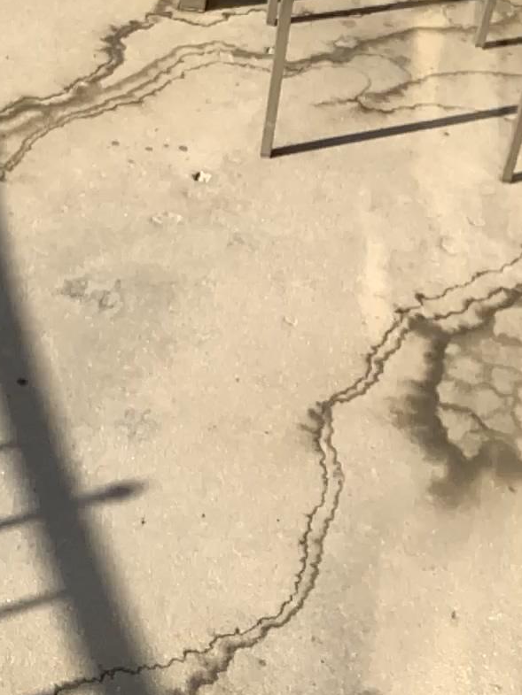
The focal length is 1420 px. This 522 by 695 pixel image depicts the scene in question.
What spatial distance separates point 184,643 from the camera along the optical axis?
174cm

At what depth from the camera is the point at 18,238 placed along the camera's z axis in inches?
87.9

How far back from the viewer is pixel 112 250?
2.24 metres

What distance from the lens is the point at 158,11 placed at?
2.78m

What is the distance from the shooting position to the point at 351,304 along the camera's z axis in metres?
2.22

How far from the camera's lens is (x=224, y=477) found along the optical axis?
1.94 m

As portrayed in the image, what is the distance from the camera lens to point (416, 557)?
188cm

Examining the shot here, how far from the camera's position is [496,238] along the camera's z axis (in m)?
2.38

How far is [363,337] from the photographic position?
7.11 feet
